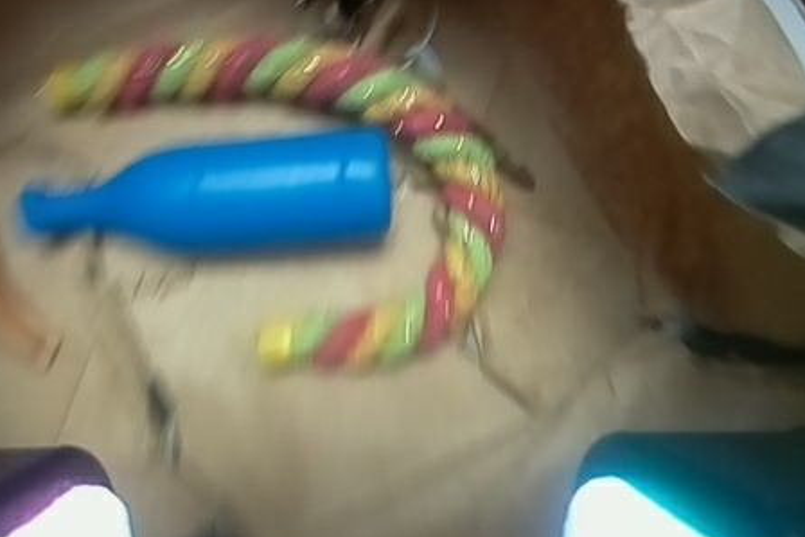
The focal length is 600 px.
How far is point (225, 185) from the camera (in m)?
0.175
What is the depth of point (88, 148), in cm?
19.9
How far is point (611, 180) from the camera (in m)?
0.193
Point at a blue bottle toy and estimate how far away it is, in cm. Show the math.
Location: (291, 191)
Edge pixels: (23, 220), (391, 181)
Size in pixels = sqrt((391 - 23)**2 + (220 - 181)**2) = 370 px
Actual size ~ 11.6 cm
Depth = focal length * actual size / size in pixels = 600 * 11.6 / 370 = 18.8 cm
